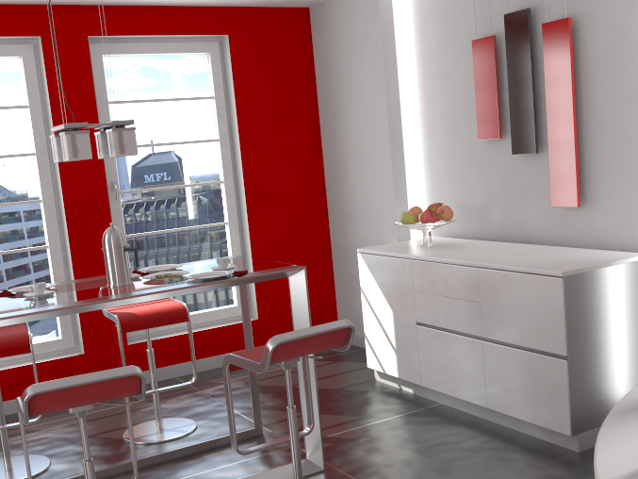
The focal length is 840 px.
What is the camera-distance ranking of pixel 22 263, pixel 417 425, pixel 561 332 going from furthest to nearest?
pixel 22 263 > pixel 417 425 > pixel 561 332

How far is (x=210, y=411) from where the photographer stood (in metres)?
5.14

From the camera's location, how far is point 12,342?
4246mm

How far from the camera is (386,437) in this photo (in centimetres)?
436

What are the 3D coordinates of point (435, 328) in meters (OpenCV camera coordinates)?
(0.67, 0.51, 4.74)

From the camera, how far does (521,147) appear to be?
4.80 meters

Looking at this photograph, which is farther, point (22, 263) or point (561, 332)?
point (22, 263)

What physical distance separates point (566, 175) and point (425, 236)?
1.00 m

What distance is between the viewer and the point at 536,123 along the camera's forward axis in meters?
4.70

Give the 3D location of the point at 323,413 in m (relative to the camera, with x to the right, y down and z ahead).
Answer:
(0.03, 1.02, 4.88)

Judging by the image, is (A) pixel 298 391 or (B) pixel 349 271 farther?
(B) pixel 349 271

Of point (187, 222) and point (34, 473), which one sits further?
point (187, 222)

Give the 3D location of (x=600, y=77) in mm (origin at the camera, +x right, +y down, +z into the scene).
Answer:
(1462, -838, 4303)

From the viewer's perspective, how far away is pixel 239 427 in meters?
4.78

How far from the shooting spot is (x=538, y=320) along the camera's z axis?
13.0ft

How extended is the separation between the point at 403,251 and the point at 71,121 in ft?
7.82

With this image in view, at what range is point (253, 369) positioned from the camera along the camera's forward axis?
325 centimetres

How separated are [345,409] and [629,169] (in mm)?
2096

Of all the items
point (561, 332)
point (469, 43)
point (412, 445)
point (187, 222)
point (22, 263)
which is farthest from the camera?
point (187, 222)

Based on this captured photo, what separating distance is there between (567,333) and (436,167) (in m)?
2.06

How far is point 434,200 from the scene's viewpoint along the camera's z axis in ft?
18.7

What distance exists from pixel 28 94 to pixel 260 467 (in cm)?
300

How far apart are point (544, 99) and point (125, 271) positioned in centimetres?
249
